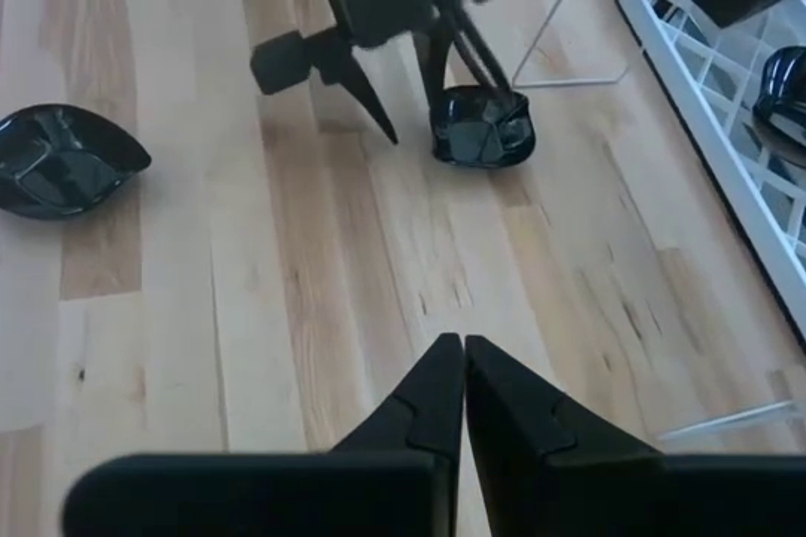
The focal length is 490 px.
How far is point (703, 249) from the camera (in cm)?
42.3
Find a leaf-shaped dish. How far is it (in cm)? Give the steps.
Pixel: (48, 157)
Opposite edges: (18, 112), (82, 213)
Size in pixels = √((82 - 18)² + (213 - 112)²) = 120 px
Real size ≈ 7.5 cm
Depth = focal length · real size / size in pixels = 490 · 7.5 / 120 = 30.6 cm
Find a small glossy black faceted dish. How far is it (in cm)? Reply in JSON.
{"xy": [484, 127], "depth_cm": 39.3}
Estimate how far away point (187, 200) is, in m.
0.33
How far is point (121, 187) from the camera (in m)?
0.32
